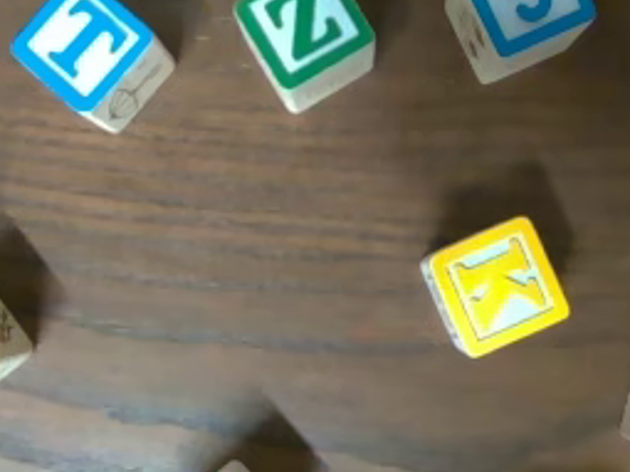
**Question:** distance from camera to the yellow block at (492, 280)? Report lengths in cm.
**Answer:** 21.7 cm

